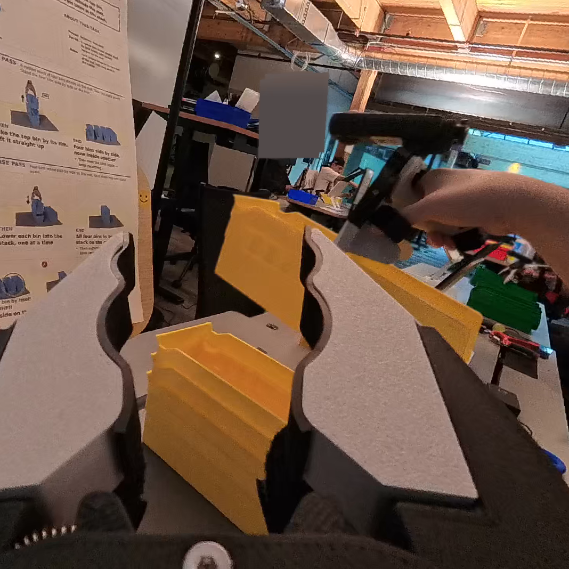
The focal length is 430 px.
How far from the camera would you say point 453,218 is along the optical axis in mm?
413

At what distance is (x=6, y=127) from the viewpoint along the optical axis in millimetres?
378

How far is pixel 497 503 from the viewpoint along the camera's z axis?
2.62 inches

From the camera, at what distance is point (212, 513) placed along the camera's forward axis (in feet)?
1.583

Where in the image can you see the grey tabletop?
(240, 330)

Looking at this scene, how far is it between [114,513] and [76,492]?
0.035 feet

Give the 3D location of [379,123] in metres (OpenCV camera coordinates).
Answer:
(0.089, -0.164, 0.451)

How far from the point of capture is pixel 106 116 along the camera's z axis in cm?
48.7

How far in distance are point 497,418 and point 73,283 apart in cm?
9.3

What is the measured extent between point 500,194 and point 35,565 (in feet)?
1.387

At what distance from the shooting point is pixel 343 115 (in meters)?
0.465

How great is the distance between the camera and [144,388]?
2.134 feet

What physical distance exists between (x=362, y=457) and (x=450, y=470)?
0.013 meters

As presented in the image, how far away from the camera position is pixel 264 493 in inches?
17.39

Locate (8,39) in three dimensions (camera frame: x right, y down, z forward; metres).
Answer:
(-0.274, -0.242, 0.377)
